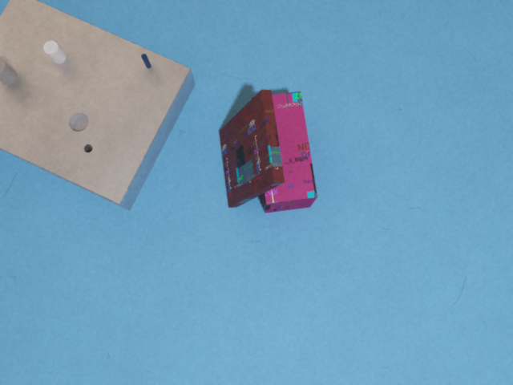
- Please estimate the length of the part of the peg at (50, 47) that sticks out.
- 2 cm
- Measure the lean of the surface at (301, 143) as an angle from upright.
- 90°
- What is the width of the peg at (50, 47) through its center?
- 1 cm
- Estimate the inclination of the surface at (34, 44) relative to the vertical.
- 90°
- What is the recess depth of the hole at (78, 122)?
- 1 cm
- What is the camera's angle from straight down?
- 10°
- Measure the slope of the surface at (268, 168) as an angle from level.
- 65°
